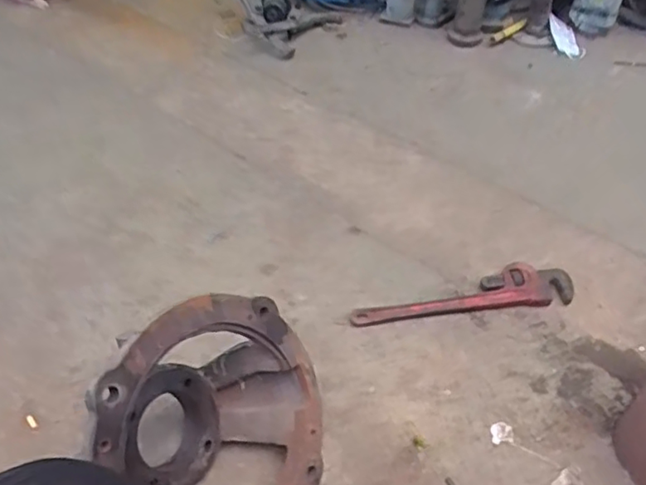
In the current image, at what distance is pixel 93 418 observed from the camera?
1.987 feet

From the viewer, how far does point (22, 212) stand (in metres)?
1.143

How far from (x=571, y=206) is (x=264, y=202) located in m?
0.640

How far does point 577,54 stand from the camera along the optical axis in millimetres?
1712

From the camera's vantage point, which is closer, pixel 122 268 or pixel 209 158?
pixel 122 268

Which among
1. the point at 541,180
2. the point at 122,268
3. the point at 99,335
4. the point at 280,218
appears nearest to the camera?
the point at 99,335

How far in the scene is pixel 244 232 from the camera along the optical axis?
45.34 inches

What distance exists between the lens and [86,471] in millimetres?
425

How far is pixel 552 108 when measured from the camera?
152.1 centimetres

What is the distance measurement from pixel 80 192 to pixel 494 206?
799mm

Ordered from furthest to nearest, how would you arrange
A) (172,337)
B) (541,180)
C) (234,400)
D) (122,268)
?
(541,180) → (122,268) → (234,400) → (172,337)

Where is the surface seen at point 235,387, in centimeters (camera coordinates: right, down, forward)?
(-12.1, 20.1, 84.4)

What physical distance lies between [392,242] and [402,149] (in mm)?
299

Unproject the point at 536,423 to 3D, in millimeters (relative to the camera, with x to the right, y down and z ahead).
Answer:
(315, 267, 896)

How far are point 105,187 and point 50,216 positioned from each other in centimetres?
11.8

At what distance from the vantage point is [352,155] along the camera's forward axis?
133.8 centimetres

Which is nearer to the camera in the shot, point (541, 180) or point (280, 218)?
point (280, 218)

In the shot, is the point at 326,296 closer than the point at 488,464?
No

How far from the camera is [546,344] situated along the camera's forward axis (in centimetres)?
100.1

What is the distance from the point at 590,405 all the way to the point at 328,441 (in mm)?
404

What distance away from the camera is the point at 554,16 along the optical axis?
1.818 m

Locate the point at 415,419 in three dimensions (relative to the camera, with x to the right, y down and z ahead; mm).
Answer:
(136, 262, 900)

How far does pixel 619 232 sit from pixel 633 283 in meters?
0.148
